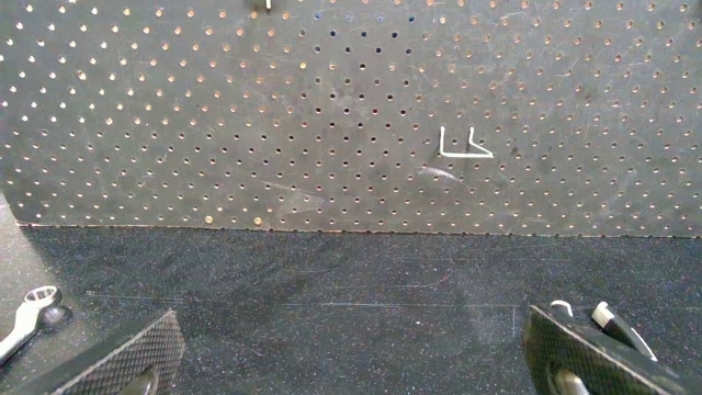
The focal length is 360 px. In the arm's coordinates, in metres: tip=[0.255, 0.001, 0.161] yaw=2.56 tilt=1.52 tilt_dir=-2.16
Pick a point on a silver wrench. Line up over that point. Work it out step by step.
Silver wrench: at (42, 297)
Going straight down, the gripper lands: below the image
Gap right in the image ≈ -0.257 m
Gap up in the image ≈ 0.135 m
Image right, in the arm's axes = (cos(yaw), sin(yaw)) = (cos(2.56), sin(2.56)) = (-0.836, 0.549)
Image up, in the arm's axes = (-sin(yaw), cos(yaw)) = (-0.549, -0.836)
Move = gap right * image right + gap up * image up = -0.257 * (-0.836, 0.549) + 0.135 * (-0.549, -0.836) = (0.141, -0.254) m
New position = tip + move = (0.255, 0.001) + (0.141, -0.254) = (0.396, -0.253) m
Distance to move = sqrt(0.141^2 + (-0.254)^2) = 0.291 m
Lined up already (within 0.02 m)? 0.291 >= 0.02, so no
